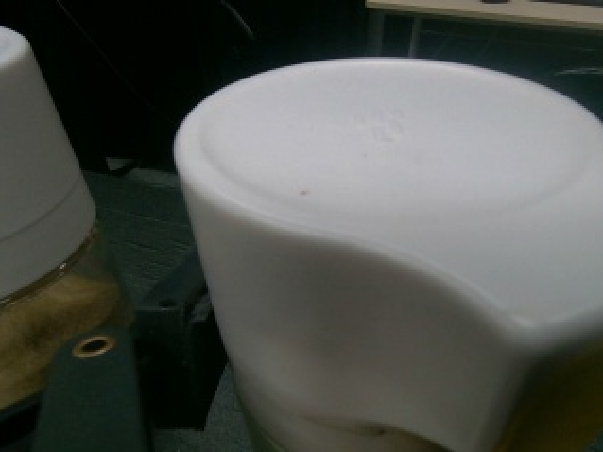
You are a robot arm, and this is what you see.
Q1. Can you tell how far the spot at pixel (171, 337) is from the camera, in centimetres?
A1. around 8.0 cm

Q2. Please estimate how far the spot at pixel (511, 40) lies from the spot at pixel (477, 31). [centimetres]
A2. around 15.7 cm

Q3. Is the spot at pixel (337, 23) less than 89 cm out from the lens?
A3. no

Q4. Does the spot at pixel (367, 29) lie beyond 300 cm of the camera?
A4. no

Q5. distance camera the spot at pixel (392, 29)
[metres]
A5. around 2.037 m

